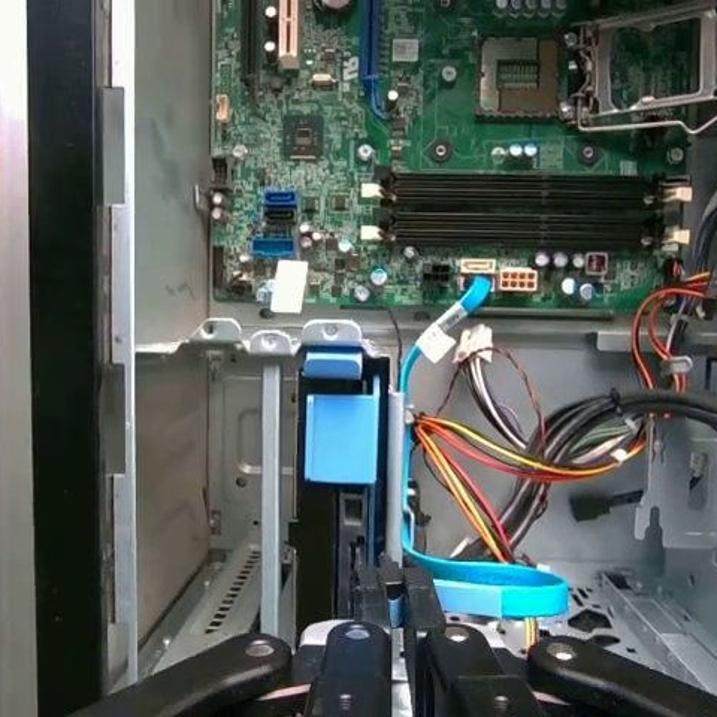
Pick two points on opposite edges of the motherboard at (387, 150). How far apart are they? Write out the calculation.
True size ~ 24.3 cm
Endpoints: (212, 148), (687, 156)
Apparent size = sqrt((687 - 212)**2 + (156 - 148)**2) = 475 px
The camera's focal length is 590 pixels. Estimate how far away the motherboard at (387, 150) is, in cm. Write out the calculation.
Distance from the camera = focal length * true size / apparent size = 590 * 24.3 / 475 = 30.2 cm
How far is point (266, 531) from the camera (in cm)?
18.0
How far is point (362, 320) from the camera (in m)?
0.318
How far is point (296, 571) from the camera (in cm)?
18.2
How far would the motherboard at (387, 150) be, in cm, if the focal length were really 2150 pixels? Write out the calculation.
Distance from the camera = focal length * true size / apparent size = 2150 * 24.3 / 475 = 110.0 cm
